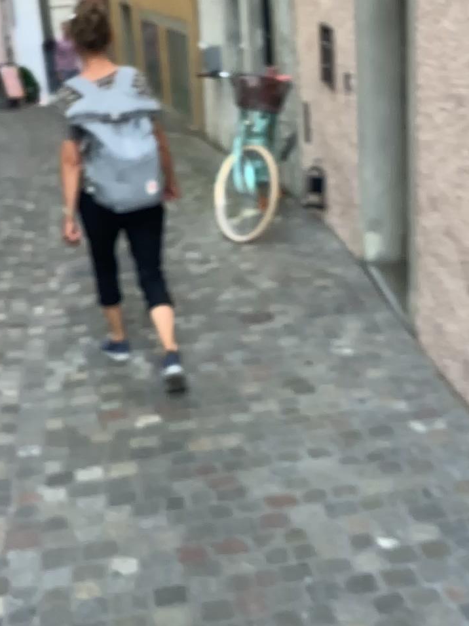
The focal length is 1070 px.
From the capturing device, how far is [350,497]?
129 inches

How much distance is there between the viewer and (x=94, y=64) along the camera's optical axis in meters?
4.14

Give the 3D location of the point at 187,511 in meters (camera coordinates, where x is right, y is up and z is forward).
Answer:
(-0.14, -0.60, 3.29)

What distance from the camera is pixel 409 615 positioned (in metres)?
2.66

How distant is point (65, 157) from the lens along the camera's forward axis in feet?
13.6

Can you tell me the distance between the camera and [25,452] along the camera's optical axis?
3801 mm

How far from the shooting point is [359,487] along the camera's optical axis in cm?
333

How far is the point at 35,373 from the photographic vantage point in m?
4.59

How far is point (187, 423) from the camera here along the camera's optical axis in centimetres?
397

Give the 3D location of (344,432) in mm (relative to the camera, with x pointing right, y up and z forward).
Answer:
(383, -415, 3741)

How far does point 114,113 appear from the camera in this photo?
4161mm
